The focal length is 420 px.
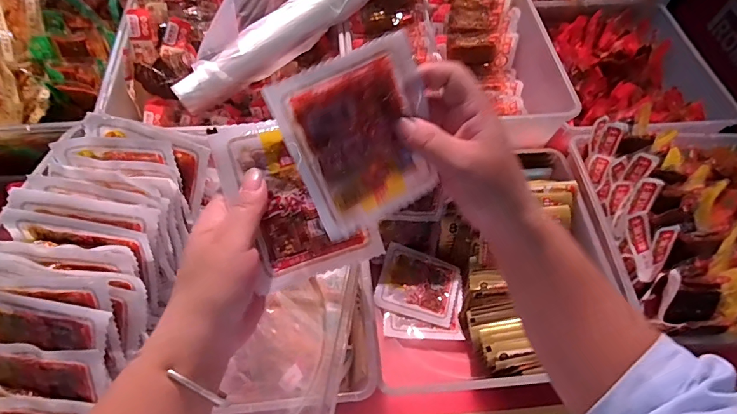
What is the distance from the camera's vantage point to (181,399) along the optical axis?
0.220 metres

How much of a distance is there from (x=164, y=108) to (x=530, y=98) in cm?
52.7

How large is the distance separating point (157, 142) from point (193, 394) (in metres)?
0.241

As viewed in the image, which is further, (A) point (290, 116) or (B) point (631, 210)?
(B) point (631, 210)

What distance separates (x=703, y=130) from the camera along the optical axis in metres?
0.616

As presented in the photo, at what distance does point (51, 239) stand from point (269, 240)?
0.197 meters

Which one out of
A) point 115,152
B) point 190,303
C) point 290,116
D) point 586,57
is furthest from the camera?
point 586,57

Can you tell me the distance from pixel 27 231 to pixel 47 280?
5.9cm

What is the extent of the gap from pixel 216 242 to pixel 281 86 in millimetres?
98

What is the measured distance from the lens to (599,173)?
56.7 cm

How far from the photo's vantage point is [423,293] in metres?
0.596

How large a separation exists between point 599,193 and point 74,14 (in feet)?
2.495

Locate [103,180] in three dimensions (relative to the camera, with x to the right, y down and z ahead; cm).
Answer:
(-22.4, -2.2, 35.2)

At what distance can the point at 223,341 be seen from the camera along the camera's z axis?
0.782 feet

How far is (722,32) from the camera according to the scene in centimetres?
166.5

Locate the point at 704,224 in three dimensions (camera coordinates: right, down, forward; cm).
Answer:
(37.4, 1.9, 46.4)

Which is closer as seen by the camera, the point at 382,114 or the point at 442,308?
the point at 382,114

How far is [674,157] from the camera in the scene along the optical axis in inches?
19.89

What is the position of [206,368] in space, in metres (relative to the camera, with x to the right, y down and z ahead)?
(-0.091, 0.091, 0.235)

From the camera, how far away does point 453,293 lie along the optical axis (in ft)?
1.944

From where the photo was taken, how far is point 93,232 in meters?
0.330

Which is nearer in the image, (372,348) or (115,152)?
(115,152)

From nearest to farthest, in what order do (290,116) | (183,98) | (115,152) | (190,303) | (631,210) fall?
(190,303) → (290,116) → (115,152) → (631,210) → (183,98)
